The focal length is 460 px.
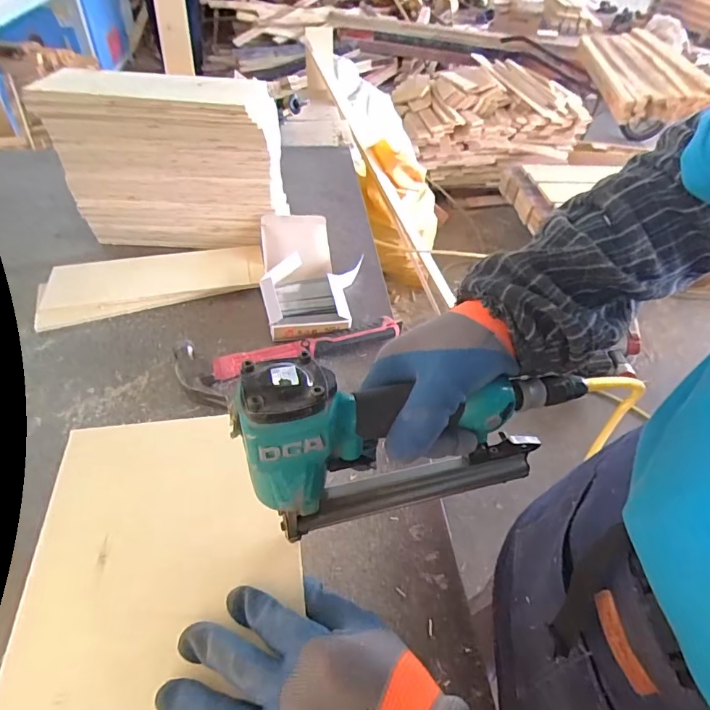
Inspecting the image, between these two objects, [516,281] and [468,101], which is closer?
[516,281]

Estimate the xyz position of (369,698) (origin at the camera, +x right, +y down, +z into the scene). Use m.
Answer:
(0.009, 0.199, 0.266)

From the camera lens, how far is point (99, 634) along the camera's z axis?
323mm

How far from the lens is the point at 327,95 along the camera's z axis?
1.645m

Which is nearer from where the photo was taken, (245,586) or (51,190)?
(245,586)

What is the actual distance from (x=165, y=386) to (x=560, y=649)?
1.770 feet

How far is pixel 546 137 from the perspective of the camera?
2.427 metres

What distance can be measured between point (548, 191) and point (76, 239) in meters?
1.996

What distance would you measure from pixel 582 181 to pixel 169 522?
2480 millimetres

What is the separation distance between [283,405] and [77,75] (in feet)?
2.742

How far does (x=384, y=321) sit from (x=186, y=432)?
36.7cm

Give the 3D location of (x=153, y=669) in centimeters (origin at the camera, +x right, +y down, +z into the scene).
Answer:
(-13.7, 21.3, 31.3)

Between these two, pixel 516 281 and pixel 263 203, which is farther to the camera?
pixel 263 203

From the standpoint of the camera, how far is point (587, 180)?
2.266m

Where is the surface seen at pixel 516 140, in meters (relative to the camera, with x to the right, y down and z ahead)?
(0.854, -1.135, 2.439)

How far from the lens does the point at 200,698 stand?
0.287 m

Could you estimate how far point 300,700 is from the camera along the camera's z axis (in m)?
0.260

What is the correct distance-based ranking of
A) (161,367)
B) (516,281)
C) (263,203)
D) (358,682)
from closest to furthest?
(358,682)
(516,281)
(161,367)
(263,203)

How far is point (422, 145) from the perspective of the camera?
2364 millimetres

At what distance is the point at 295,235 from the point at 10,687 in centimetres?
68.2

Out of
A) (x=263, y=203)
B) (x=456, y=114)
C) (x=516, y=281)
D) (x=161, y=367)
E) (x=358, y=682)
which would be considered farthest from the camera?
(x=456, y=114)

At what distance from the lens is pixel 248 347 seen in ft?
2.277

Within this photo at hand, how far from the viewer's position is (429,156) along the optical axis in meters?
2.378
